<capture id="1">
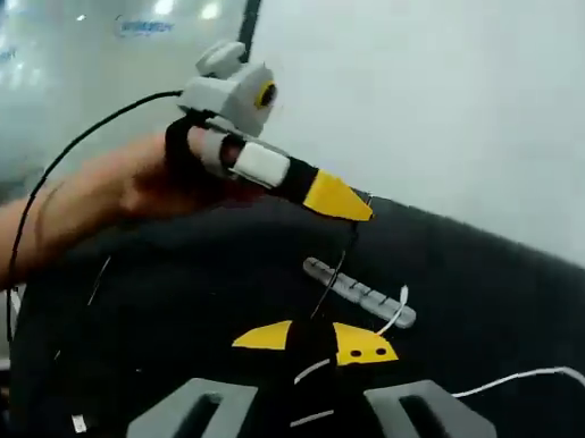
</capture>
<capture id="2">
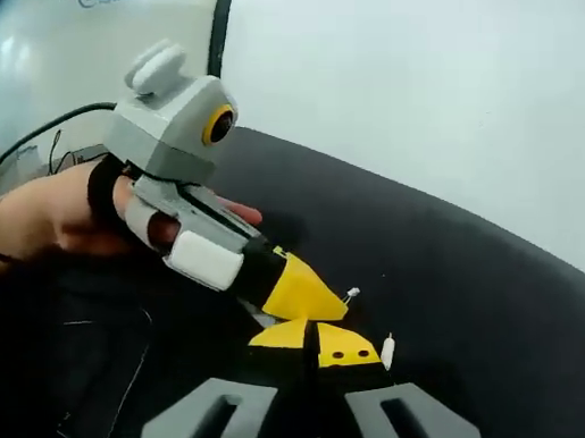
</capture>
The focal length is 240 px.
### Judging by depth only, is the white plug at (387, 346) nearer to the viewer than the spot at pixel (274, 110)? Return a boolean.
true

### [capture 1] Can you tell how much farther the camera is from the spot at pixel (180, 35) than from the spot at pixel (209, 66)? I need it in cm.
approx. 45.8 centimeters

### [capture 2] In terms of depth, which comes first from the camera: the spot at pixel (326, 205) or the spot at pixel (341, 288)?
the spot at pixel (341, 288)

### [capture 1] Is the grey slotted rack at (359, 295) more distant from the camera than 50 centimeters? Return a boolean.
false

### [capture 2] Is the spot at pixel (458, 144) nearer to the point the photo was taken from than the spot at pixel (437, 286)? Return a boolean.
false

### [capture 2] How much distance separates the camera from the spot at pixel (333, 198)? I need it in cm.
approx. 30.2 centimeters

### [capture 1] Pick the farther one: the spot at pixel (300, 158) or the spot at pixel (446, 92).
the spot at pixel (300, 158)

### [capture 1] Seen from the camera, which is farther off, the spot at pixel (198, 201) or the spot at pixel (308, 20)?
the spot at pixel (308, 20)

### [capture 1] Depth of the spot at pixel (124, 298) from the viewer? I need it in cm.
approx. 17.8 centimeters

